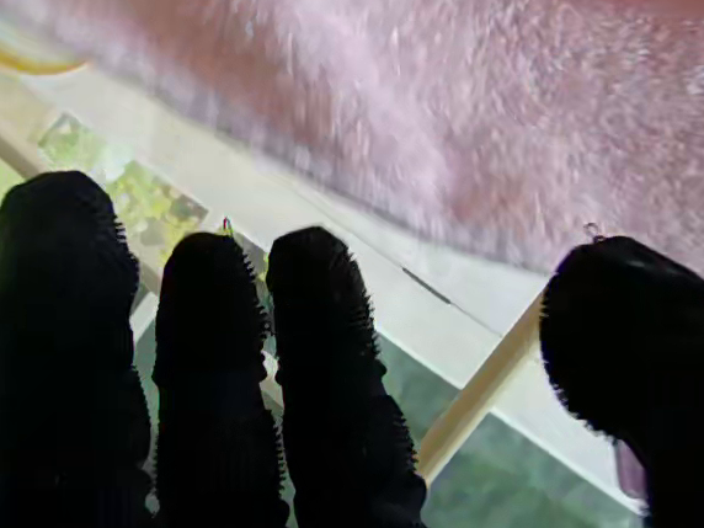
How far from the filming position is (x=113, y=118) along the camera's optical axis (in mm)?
466

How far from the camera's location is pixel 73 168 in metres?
0.458

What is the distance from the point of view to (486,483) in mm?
496

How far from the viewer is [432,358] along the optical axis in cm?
50.6

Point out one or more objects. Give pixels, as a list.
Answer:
- towel [367, 17]

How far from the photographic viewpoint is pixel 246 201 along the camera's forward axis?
0.489m

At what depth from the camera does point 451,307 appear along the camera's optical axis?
521mm

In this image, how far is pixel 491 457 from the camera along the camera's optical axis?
49.9 cm

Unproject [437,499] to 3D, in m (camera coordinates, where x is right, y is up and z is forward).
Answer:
(0.059, -0.167, 0.488)

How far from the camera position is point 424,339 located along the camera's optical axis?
1.674 feet

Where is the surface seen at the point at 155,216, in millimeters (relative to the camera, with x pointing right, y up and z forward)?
(-141, 34, 469)
